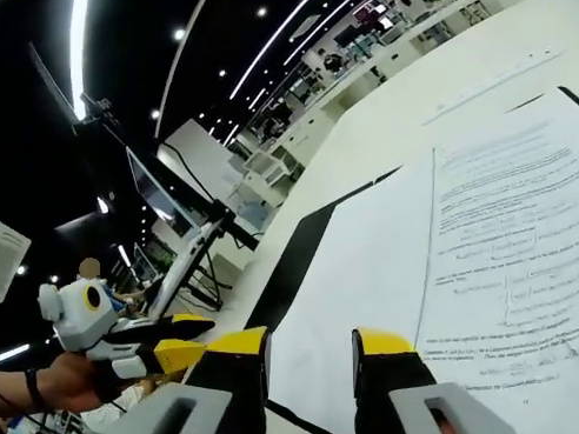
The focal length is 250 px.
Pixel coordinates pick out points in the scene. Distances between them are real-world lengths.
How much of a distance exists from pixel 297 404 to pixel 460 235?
188 mm

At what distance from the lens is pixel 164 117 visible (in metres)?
3.95

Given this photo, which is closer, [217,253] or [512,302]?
[512,302]

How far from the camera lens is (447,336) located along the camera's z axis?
0.366 feet

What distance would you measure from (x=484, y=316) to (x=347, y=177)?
0.37 m

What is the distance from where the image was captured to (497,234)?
12.3 centimetres

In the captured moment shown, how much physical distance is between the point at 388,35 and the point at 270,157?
2.61 metres

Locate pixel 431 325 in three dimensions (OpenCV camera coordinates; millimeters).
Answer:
(88, 68, 127)

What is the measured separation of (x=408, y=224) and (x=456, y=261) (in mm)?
77

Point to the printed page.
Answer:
(520, 242)

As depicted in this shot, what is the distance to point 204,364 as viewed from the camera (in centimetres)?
6.5

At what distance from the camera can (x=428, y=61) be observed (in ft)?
1.89

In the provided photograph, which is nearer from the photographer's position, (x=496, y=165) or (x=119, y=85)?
(x=496, y=165)

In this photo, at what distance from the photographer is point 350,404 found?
0.13 metres

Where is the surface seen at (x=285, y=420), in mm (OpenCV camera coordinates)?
(-7, 177, 164)

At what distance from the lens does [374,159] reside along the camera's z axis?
404 mm

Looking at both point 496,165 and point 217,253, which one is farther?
point 217,253

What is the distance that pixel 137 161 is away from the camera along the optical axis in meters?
0.43
